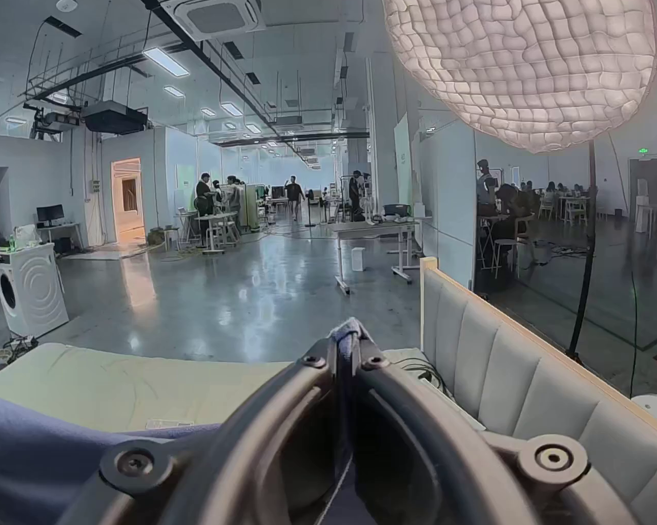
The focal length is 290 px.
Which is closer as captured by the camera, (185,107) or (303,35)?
(303,35)

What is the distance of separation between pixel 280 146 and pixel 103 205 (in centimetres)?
496.5

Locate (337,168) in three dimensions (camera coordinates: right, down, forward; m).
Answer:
(0.211, -2.163, 6.487)

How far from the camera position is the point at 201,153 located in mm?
6381

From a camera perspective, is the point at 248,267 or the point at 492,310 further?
the point at 248,267

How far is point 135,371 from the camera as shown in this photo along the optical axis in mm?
1014

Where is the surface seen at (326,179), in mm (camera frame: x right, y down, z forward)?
(-50, -1954, 6675)

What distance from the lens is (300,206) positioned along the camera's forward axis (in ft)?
21.09

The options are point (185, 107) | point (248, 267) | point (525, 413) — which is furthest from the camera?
point (185, 107)

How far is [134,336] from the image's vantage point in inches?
88.65

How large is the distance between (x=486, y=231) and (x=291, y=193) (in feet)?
13.87

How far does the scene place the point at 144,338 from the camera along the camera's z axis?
2236 mm

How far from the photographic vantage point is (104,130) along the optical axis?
5406 mm

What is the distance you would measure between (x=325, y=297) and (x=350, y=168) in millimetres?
4058

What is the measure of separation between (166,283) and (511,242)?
4.85 meters

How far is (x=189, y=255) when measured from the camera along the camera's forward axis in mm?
5337

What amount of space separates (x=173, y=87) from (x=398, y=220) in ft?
21.48

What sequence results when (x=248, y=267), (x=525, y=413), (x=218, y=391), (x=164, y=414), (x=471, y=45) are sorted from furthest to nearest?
(x=248, y=267) > (x=218, y=391) > (x=164, y=414) > (x=471, y=45) > (x=525, y=413)

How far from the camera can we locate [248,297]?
324.3 centimetres

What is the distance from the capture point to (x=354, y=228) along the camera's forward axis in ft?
10.68

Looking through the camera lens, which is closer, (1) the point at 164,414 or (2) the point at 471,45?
(2) the point at 471,45

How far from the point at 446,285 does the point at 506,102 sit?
614 mm

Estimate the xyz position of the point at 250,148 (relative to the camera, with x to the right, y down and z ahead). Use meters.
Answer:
(-1.892, -2.693, 6.459)
